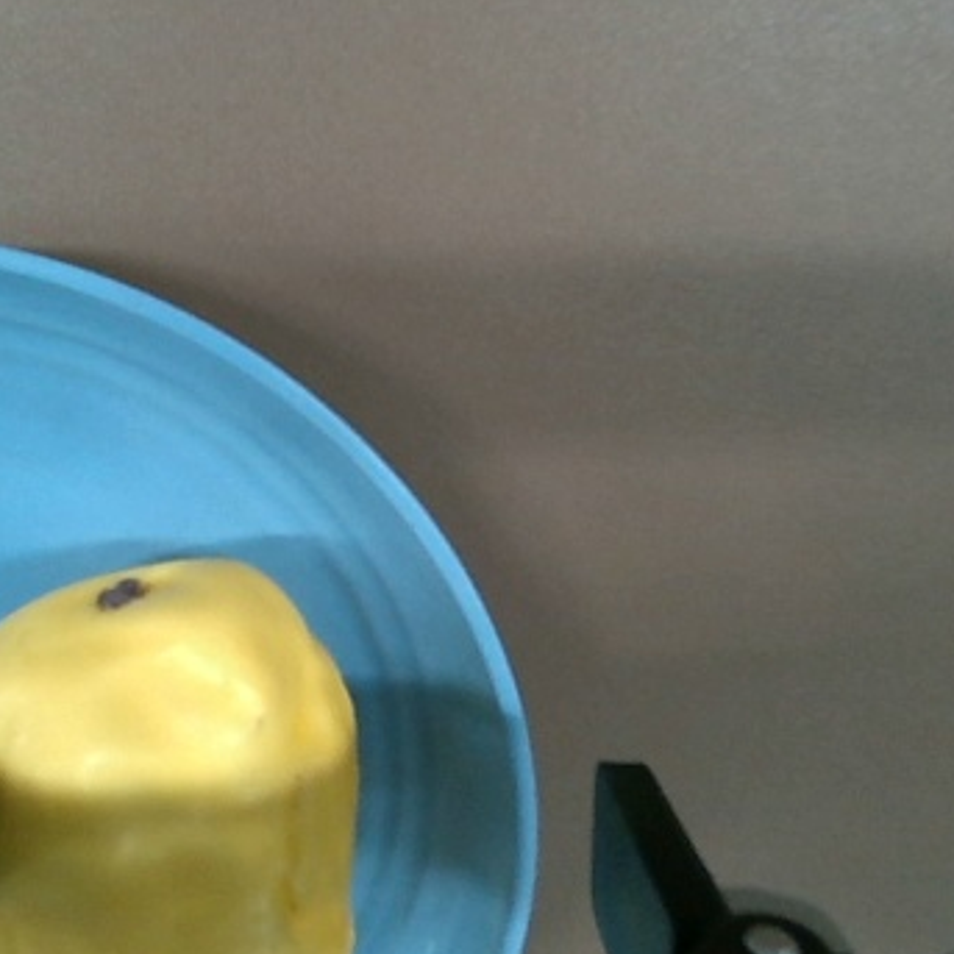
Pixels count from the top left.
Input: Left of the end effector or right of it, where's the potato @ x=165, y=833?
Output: left
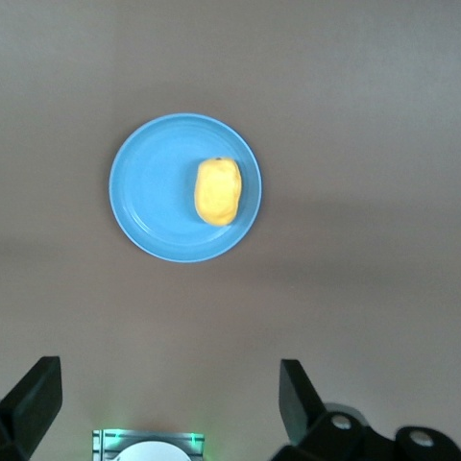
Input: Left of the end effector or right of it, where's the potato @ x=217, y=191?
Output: right
